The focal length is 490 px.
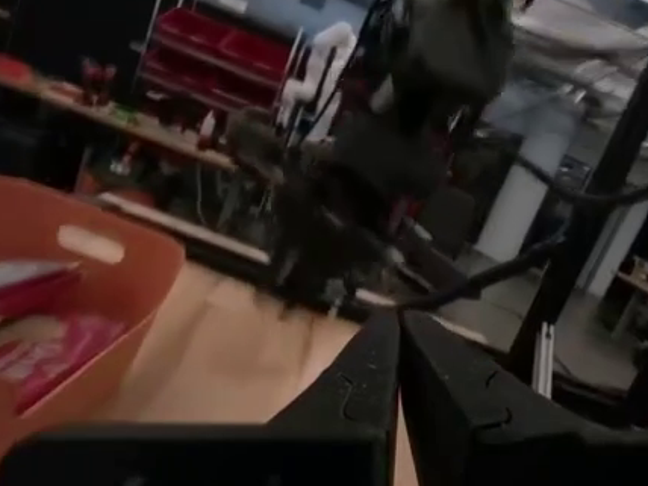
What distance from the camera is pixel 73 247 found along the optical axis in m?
0.46

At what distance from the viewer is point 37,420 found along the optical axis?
11.00 inches

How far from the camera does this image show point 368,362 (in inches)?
3.02

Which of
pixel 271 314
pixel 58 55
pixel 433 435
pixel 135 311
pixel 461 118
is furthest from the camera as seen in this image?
pixel 58 55

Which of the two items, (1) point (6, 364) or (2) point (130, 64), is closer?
(1) point (6, 364)

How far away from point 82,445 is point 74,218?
475 millimetres

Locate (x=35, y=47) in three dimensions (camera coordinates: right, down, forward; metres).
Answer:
(-2.226, -1.514, 3.949)

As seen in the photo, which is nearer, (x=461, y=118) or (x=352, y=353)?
(x=352, y=353)

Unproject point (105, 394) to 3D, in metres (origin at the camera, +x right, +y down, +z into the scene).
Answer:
(-0.172, 0.120, 0.397)

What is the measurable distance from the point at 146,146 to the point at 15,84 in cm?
68.3

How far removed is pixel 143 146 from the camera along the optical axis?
2.92 m

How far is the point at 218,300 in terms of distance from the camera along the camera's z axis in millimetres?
675

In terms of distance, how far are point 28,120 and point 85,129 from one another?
0.28 m

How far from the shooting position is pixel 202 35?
12.799 feet

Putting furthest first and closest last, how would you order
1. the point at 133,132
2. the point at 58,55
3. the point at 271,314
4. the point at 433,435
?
the point at 58,55 → the point at 133,132 → the point at 271,314 → the point at 433,435

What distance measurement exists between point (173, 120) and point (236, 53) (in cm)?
96.9

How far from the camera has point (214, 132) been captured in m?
3.10

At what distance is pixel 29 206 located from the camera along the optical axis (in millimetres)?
448

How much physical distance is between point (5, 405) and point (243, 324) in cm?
39.5

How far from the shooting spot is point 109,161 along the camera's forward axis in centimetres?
281.3

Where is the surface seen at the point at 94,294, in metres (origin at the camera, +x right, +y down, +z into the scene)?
(-0.198, 0.045, 0.439)

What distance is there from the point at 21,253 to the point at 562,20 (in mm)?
4590

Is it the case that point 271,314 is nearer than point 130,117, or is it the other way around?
point 271,314
